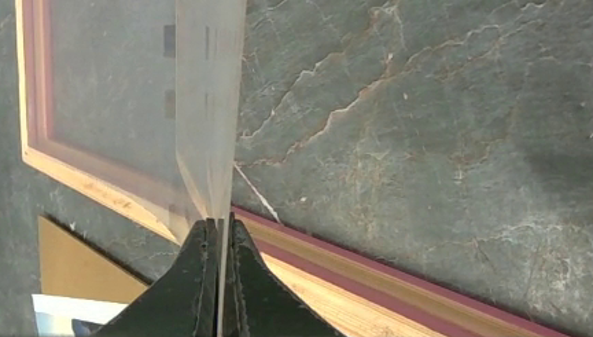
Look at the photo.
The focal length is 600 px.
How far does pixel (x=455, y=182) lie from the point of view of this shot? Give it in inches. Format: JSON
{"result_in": 7.6}
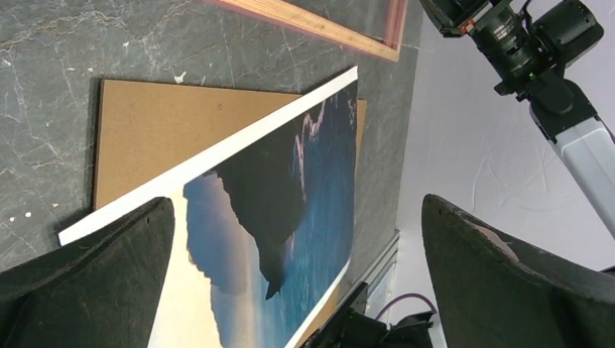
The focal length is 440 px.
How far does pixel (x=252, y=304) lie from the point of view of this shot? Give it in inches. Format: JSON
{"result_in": 16.4}
